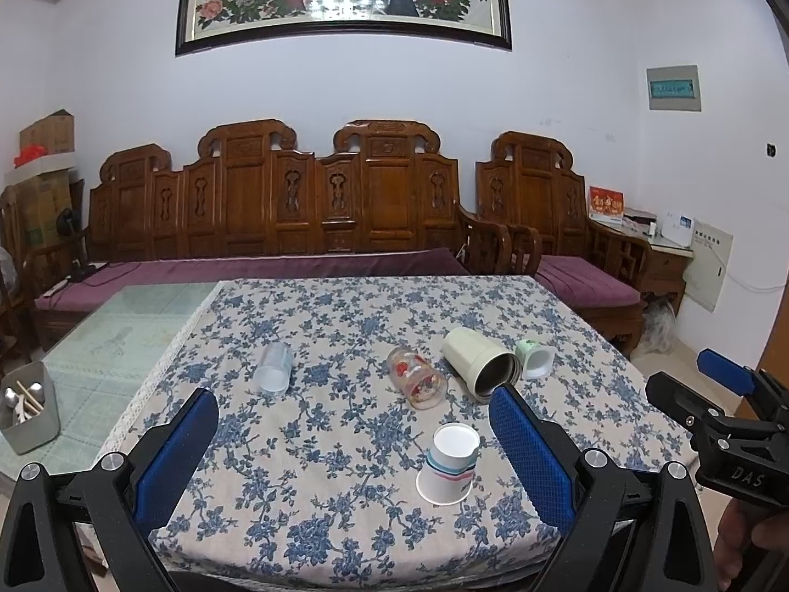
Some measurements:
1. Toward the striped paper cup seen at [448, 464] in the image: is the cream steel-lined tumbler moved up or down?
down
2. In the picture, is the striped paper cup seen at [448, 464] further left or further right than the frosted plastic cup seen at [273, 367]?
right
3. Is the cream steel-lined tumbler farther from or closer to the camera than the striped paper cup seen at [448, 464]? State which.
farther
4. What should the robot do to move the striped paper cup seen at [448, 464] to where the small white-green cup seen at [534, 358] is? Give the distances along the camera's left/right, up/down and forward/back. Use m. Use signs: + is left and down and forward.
-0.224, -0.064, 0.223
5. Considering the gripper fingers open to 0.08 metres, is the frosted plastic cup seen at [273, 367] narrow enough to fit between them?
yes
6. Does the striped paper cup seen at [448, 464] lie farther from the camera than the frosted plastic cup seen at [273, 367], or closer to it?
closer
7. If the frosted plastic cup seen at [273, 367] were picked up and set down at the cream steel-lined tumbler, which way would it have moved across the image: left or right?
right
